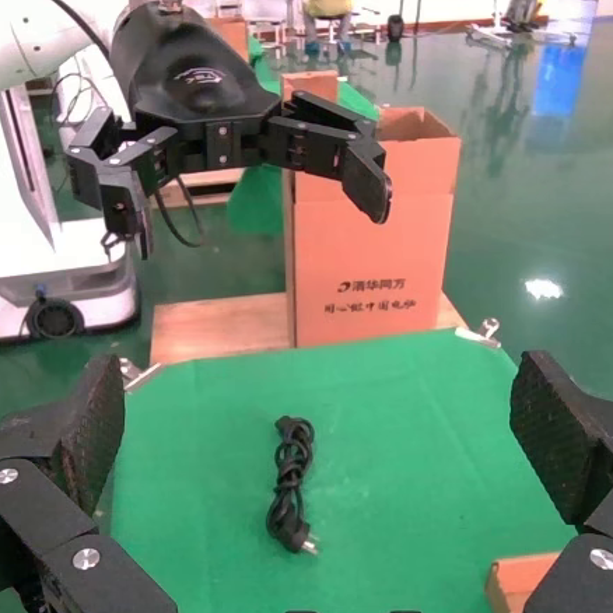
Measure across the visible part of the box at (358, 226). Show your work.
Real size: about 38.5 cm
Endpoints: (286, 230), (450, 222)
Size in the image = sqrt((450 - 286)^2 + (230 - 222)^2) = 164 px
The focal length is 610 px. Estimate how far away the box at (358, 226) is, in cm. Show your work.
Distance from the camera = focal length * real size / size in the image = 610 * 38.5 / 164 = 143.2 cm
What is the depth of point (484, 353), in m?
0.958
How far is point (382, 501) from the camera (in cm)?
72.4
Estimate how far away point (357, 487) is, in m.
0.742
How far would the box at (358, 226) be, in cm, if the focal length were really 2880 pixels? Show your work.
Distance from the camera = focal length * real size / size in the image = 2880 * 38.5 / 164 = 676.1 cm
